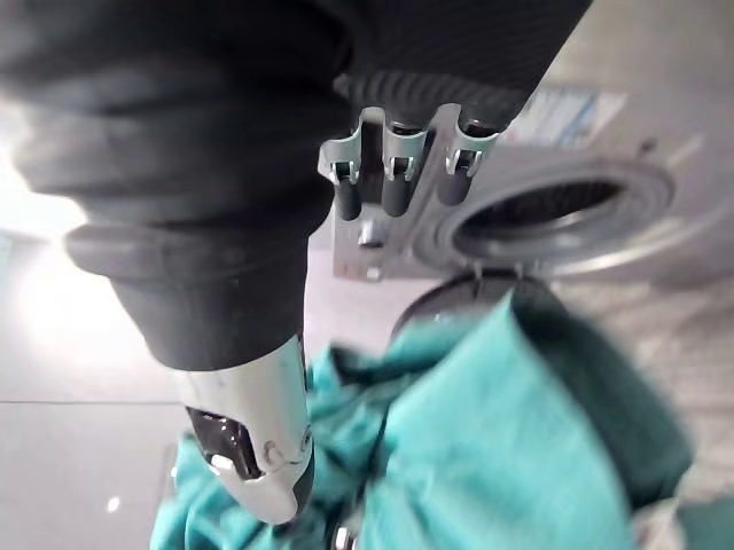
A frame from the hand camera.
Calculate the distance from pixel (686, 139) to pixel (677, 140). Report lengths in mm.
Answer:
9 mm
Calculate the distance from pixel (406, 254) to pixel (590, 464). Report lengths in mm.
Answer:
527 mm
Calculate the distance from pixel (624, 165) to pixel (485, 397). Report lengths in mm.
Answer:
410 mm
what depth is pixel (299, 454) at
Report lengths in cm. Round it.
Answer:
8 cm
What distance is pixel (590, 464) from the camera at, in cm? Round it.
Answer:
9 cm
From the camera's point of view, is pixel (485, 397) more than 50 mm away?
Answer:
yes
